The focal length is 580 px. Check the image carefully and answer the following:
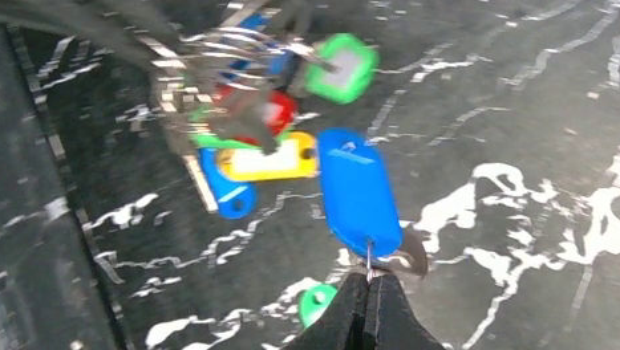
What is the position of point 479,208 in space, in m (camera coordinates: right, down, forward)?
(0.076, 0.015, 0.249)

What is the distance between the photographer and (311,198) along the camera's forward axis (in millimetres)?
278

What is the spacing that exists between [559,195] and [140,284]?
21.3 cm

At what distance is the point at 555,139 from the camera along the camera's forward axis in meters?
0.239

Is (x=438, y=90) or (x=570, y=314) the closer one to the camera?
(x=570, y=314)

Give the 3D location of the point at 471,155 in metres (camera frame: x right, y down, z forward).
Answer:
(0.073, -0.009, 0.252)

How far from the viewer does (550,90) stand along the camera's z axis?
24.1cm

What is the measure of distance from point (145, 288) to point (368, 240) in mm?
194

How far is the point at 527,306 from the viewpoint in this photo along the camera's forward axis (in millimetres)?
238

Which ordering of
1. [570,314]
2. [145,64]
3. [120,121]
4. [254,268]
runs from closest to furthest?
1. [145,64]
2. [570,314]
3. [254,268]
4. [120,121]

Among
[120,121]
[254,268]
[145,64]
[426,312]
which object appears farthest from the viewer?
[120,121]

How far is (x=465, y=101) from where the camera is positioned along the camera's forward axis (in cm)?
25.4

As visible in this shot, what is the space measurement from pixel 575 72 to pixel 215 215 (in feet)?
0.598

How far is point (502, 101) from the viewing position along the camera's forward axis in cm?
24.8

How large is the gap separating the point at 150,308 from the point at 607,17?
25.8cm

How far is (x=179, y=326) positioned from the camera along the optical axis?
299 millimetres

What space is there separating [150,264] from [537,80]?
0.210 metres

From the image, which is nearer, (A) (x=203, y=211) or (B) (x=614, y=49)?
(B) (x=614, y=49)

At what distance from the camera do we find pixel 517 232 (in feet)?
0.795

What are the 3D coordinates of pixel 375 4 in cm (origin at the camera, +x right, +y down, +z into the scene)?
(3.1, -7.9, 27.2)

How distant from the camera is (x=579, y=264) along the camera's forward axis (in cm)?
23.2

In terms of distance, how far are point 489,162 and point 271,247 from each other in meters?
0.112

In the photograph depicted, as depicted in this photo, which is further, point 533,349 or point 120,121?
point 120,121
